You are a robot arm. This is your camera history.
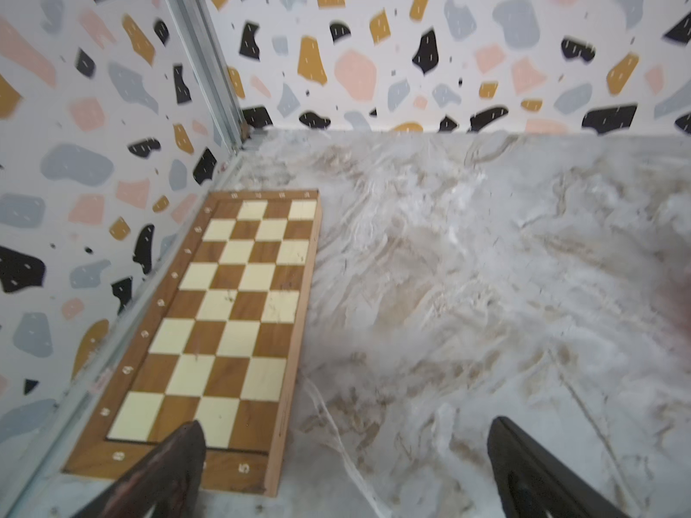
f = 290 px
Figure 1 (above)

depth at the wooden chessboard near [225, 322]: 0.214 metres
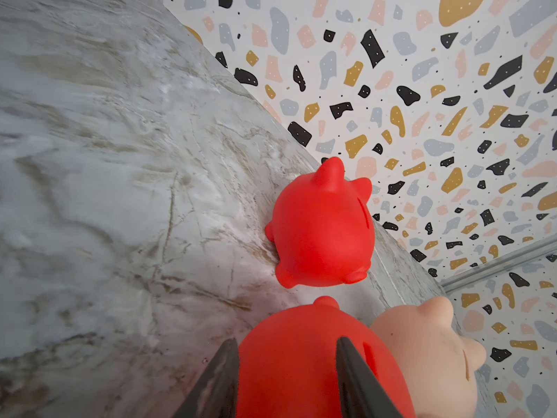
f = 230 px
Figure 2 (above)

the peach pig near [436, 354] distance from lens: 0.202 metres
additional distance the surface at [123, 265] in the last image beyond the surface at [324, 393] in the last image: 0.074 metres
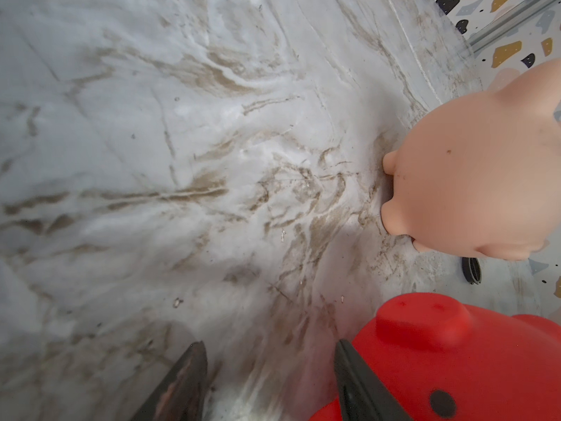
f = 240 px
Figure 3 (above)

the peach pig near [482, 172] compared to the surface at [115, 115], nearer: the surface at [115, 115]
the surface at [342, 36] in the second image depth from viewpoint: 0.415 metres
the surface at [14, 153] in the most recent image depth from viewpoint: 0.075 metres
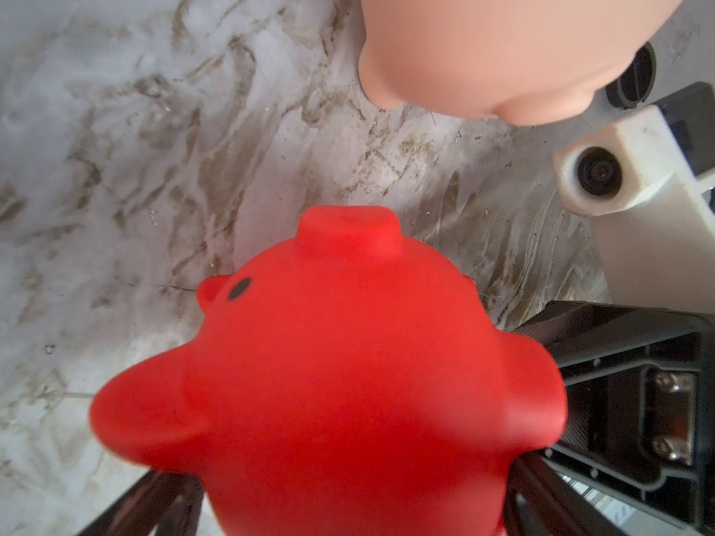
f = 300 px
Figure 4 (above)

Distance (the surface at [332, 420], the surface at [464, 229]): 0.143 metres
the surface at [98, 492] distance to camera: 0.132 metres
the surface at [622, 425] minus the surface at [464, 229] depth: -0.069 metres
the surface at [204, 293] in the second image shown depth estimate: 0.184 metres
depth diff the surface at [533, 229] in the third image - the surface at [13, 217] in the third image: 0.073 metres
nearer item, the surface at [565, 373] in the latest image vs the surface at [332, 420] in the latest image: the surface at [332, 420] in the latest image
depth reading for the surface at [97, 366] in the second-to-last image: 0.076 metres
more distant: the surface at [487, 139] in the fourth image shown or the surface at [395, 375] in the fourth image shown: the surface at [487, 139] in the fourth image shown
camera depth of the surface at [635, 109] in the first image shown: 0.373 metres
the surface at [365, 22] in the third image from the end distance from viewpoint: 0.400 metres
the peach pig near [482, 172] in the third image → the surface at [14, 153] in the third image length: 0.221 metres
